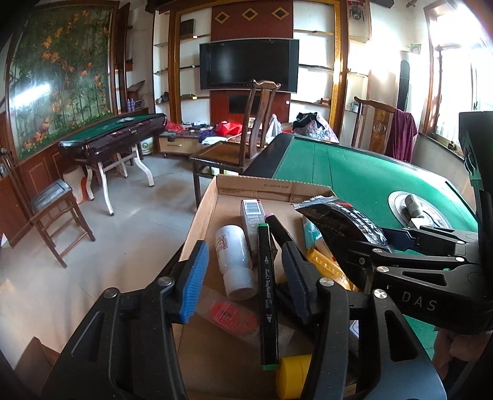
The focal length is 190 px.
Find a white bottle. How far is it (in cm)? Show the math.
Location: (233, 258)
Edge pixels: (219, 266), (251, 259)
Span in the image = √((251 - 219)² + (266 - 259)²) = 33 px
Actual span ≈ 3.1 cm
Depth = focal length × actual span / span in the image = 190 × 3.1 / 33 = 17.8 cm
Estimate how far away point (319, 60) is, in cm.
163.8
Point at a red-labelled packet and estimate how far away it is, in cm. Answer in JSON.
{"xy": [230, 313], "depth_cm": 15.2}
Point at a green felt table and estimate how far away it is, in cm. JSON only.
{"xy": [364, 172], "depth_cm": 47.9}
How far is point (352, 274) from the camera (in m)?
0.119
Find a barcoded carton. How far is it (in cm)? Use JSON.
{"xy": [253, 212], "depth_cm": 24.1}
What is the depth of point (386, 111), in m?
0.977
